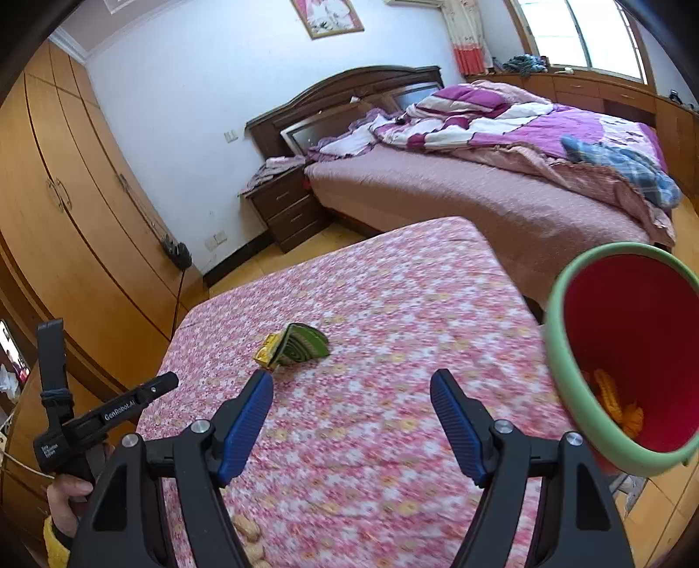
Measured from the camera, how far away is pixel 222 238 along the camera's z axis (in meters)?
1.907

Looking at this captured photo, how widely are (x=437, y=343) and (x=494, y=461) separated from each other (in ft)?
0.607

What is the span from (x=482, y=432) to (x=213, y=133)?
2.208 metres

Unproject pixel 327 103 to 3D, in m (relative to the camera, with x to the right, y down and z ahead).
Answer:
(-0.189, -1.629, 1.739)

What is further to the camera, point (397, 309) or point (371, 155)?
point (371, 155)

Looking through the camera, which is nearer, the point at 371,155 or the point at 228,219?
the point at 371,155

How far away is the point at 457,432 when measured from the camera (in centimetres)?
8.0

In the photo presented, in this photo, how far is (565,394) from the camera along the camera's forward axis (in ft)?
0.459

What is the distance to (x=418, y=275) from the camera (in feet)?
1.044

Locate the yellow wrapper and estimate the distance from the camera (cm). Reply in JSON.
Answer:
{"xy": [268, 354], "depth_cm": 26.8}

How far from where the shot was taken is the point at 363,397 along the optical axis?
22.9 cm

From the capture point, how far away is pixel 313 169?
162.3 cm

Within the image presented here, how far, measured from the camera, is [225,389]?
0.994 feet

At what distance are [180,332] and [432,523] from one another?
526 millimetres

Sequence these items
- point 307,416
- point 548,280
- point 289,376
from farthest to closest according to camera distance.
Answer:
point 548,280 → point 289,376 → point 307,416

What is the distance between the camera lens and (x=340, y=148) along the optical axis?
162.0cm

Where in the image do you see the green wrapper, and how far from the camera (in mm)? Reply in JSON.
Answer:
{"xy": [301, 345], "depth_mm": 276}

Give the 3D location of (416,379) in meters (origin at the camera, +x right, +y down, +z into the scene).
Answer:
(0.057, 0.066, 0.223)

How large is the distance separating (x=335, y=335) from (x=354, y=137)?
6.024 feet
